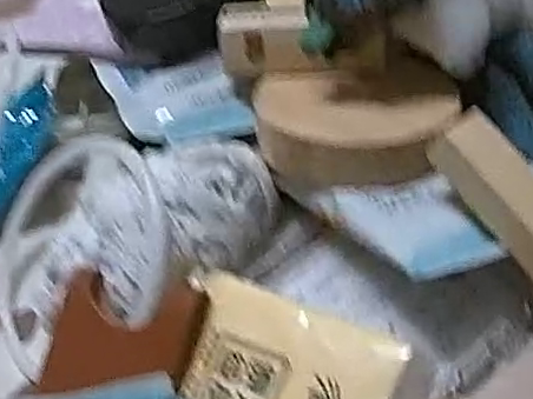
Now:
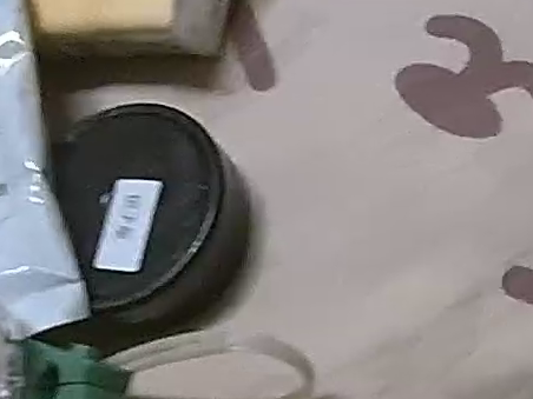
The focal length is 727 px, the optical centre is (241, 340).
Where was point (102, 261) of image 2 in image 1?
out of view
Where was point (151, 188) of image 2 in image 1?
out of view
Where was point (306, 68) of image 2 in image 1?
out of view
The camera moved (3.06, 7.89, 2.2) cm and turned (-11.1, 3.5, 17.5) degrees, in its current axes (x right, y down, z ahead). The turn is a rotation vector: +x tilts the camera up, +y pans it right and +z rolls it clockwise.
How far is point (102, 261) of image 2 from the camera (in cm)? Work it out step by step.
Same point in image 1: out of view, so can't triangulate
Depth ≈ 14.0 cm
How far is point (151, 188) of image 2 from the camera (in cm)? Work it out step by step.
Same point in image 1: out of view, so can't triangulate
Depth ≈ 14.2 cm
